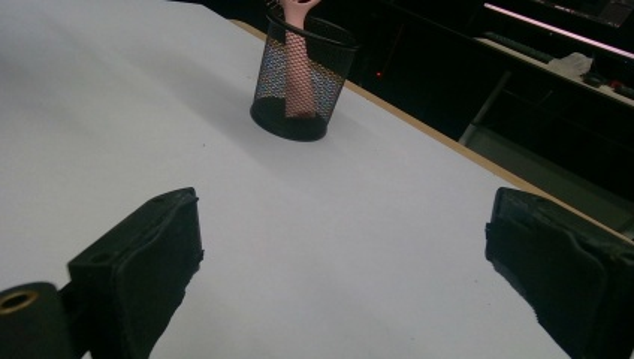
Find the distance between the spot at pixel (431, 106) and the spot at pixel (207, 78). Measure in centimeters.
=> 157.4
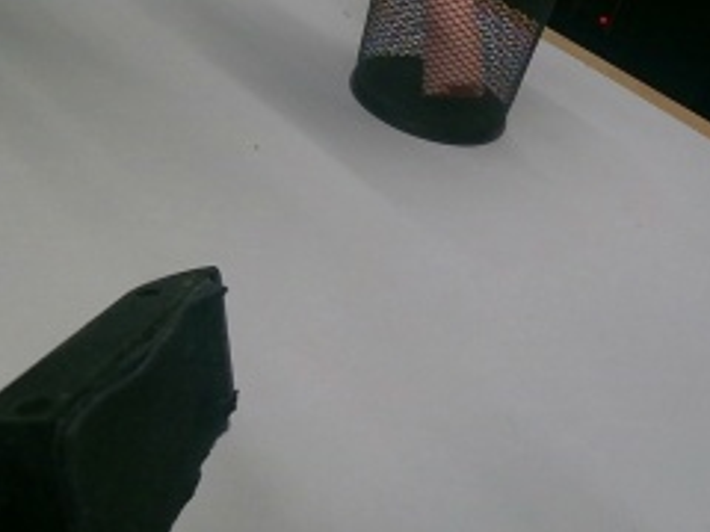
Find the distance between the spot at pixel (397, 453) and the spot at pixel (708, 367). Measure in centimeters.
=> 12.6
